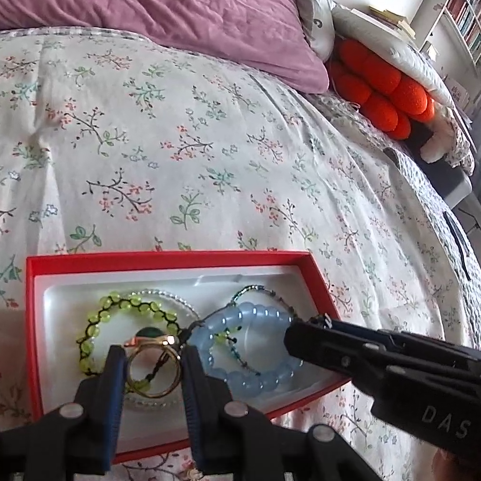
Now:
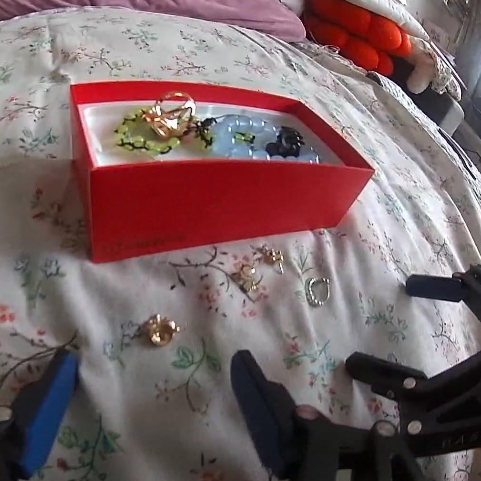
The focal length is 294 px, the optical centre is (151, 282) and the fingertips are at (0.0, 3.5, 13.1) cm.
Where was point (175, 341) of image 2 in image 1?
out of view
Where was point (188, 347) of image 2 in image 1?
out of view
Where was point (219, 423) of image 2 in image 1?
out of view
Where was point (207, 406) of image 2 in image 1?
out of view
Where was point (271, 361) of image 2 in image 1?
out of view
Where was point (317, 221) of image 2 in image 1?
[282, 407]
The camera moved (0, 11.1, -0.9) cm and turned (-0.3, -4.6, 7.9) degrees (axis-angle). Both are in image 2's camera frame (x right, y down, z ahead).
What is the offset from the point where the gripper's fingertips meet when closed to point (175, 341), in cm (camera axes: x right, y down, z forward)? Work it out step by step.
In image 1: out of view, so can't triangulate
Estimated depth ≈ 13.2 cm
Right of the camera = (x - centre x) · depth / focal length = (175 - 151) · 13.2 / 294 = 1.1 cm
Down from the camera = (y - centre y) · depth / focal length = (341 - 282) · 13.2 / 294 = 2.6 cm
From the fingertips = (right, down, depth) - fingertips = (1.1, 2.6, 13.2) - (0.0, 3.5, 13.1) = (1.1, -0.9, 0.1) cm
If I closed now, would that point be between the fingertips? yes
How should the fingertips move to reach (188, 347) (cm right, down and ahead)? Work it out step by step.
In image 1: out of view, so can't triangulate
Estimated depth ≈ 13.2 cm
Right of the camera = (x - centre x) · depth / focal length = (188 - 151) · 13.2 / 294 = 1.7 cm
Down from the camera = (y - centre y) · depth / focal length = (347 - 282) · 13.2 / 294 = 2.9 cm
From the fingertips = (right, down, depth) - fingertips = (1.7, 2.9, 13.2) - (0.0, 3.5, 13.1) = (1.7, -0.6, 0.1) cm
If I closed now, would that point be between the fingertips? yes
